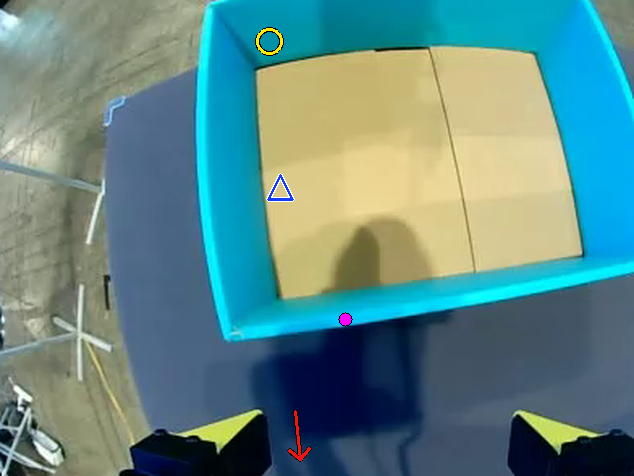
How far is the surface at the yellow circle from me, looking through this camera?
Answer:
Roughly 338 mm.
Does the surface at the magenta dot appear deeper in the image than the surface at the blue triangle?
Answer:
No.
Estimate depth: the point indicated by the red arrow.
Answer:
It's 352 mm away.
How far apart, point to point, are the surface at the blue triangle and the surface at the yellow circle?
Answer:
roughly 169 mm
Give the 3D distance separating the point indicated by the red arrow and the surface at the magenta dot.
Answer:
Roughly 253 mm.
